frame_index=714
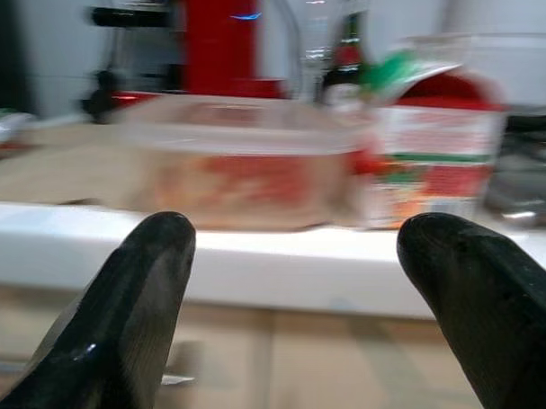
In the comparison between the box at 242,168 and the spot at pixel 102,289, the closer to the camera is the spot at pixel 102,289.
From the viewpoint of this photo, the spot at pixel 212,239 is 196 mm away.
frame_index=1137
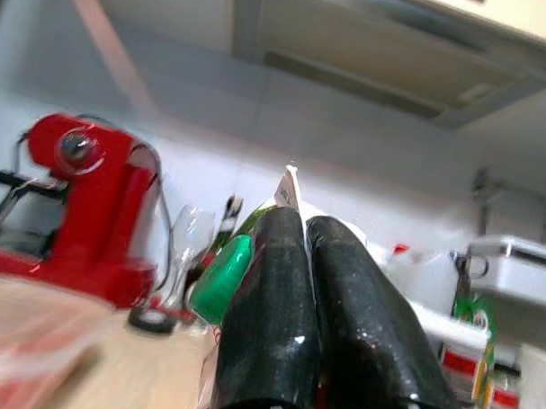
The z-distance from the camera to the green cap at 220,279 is 93 mm.
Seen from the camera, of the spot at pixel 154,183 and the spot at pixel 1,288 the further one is the spot at pixel 154,183.
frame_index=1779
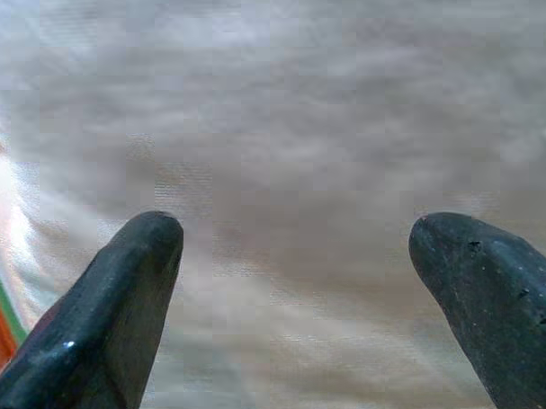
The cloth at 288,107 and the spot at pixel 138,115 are 60 mm apart.
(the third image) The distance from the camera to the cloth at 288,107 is 132 mm.
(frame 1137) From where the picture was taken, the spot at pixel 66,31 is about 824 mm away.
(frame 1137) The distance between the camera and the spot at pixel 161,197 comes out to 787 mm.
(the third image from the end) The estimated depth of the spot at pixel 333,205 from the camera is 222 mm.
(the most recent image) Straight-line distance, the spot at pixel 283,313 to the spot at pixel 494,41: 146 mm.
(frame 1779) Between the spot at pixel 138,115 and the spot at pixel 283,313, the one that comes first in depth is the spot at pixel 138,115.
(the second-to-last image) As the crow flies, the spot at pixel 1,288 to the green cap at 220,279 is 361 mm.
